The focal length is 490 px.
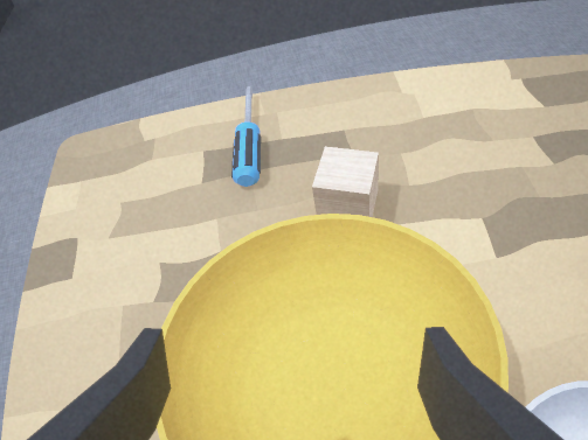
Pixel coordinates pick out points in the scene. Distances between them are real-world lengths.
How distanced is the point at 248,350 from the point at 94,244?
0.430ft

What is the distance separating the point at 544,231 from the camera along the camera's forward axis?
254mm

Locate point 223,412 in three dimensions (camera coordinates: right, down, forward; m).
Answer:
(-0.032, 0.087, 0.208)

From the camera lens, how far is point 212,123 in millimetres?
345

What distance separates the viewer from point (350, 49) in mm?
381

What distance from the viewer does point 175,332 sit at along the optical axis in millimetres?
209

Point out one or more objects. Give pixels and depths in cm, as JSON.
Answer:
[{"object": "screwdriver", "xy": [247, 148], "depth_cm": 29.7}, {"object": "block", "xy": [346, 182], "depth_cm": 25.4}, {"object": "bowl", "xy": [319, 370], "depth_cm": 22.1}]

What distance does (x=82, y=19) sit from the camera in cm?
192.8

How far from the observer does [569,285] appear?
0.23 metres

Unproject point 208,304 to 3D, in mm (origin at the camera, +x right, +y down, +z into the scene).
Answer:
(-40, 39, 224)

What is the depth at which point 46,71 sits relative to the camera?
66.55 inches

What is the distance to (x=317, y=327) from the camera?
0.771 ft

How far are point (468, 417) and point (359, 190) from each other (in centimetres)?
16.5
